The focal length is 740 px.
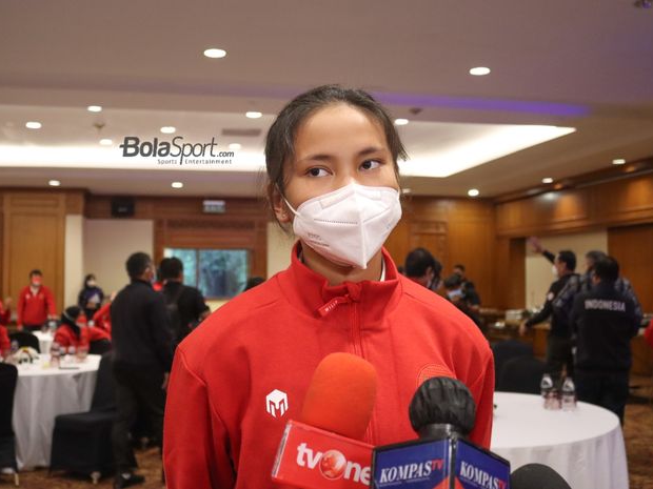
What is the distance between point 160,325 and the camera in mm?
5336

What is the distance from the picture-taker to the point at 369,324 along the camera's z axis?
3.75 ft

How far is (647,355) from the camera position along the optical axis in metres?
10.8

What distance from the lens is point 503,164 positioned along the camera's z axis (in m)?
11.1

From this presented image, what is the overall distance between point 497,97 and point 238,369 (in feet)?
21.4

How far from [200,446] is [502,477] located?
564 mm

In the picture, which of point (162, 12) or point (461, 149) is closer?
point (162, 12)

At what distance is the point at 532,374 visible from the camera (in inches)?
206

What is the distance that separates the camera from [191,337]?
1176mm

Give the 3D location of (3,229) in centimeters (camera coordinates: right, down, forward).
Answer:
(-587, -27, 1330)

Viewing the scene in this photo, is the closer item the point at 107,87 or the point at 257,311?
the point at 257,311

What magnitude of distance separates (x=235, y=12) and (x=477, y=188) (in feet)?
32.1

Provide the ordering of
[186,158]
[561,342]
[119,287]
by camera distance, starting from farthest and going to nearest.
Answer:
[119,287] → [561,342] → [186,158]

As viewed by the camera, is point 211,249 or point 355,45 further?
point 211,249

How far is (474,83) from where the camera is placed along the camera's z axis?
6673 mm

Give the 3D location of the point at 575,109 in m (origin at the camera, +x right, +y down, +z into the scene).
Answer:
(2.56, -1.39, 7.64)

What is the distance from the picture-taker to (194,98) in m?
6.88

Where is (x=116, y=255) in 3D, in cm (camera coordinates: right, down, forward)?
(-413, 21, 1441)

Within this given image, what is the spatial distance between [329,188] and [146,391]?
4691 millimetres

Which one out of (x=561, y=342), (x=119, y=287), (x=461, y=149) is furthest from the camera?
(x=119, y=287)

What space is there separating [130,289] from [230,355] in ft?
14.8

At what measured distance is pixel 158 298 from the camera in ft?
17.7

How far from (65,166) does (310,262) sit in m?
10.9
